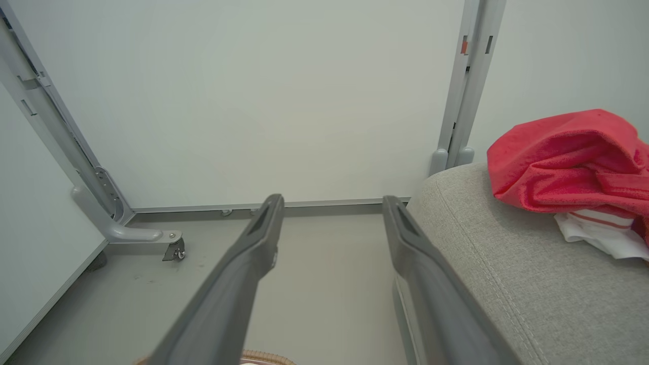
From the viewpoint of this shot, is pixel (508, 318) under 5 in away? No.
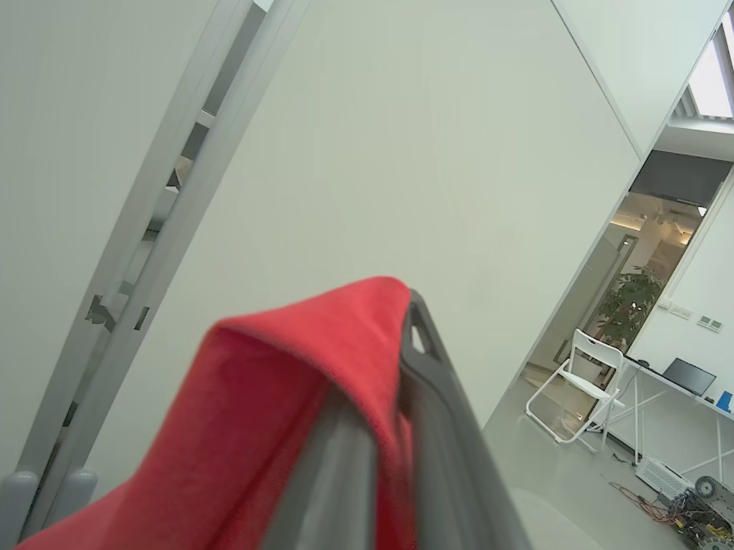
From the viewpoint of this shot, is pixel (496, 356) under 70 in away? Yes.
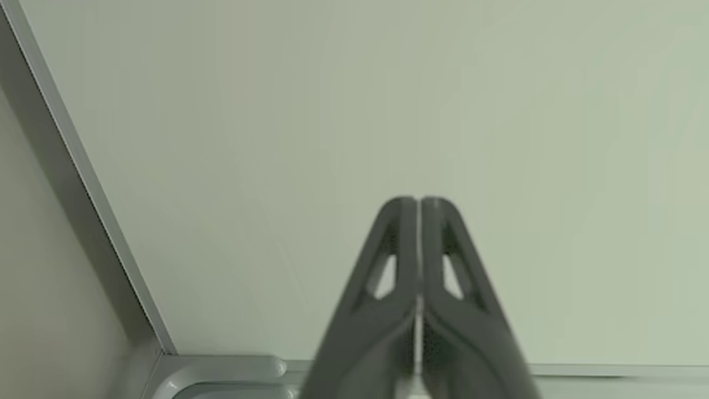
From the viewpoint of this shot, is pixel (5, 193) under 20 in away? No.
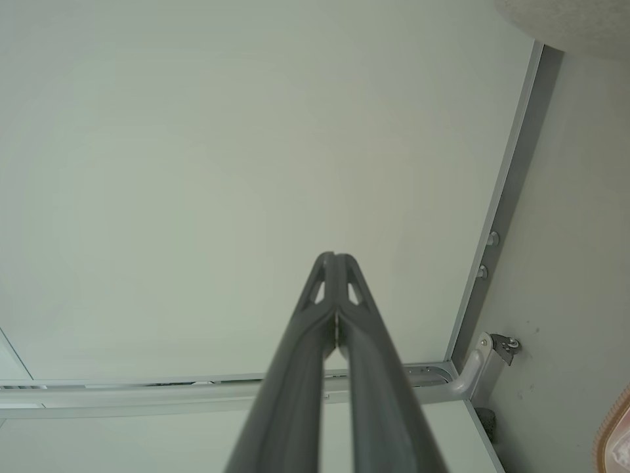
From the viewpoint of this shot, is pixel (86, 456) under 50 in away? Yes.
